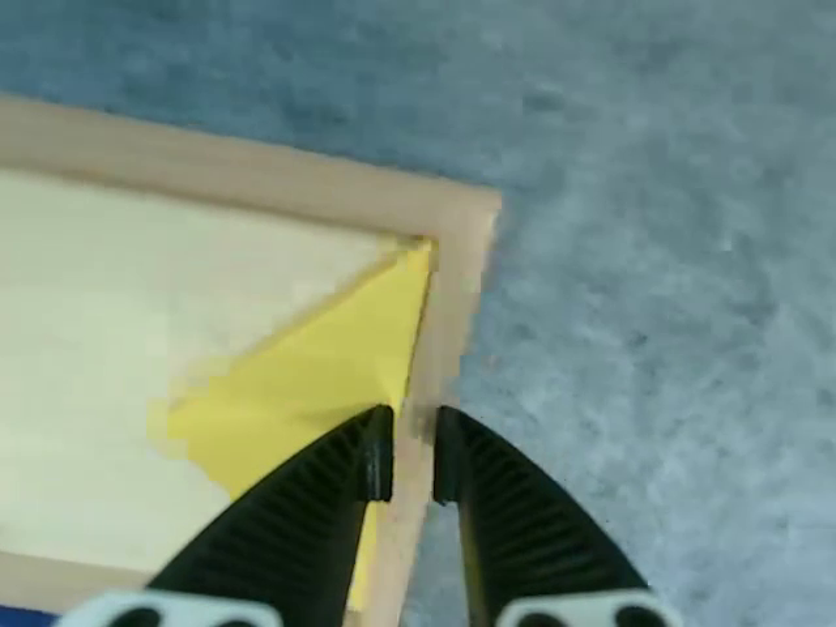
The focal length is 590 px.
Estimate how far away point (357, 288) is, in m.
0.11
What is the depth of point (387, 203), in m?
0.10
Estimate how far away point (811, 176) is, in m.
0.10
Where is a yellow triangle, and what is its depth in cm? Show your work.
Pixel: (341, 362)
Endpoints: (291, 328), (349, 415)
Apparent size = sqrt((349 - 291)^2 + (415 - 328)^2) = 105 px
True size ≈ 2.1 cm
Distance = focal length * true size / apparent size = 590 * 2.1 / 105 = 11.8 cm
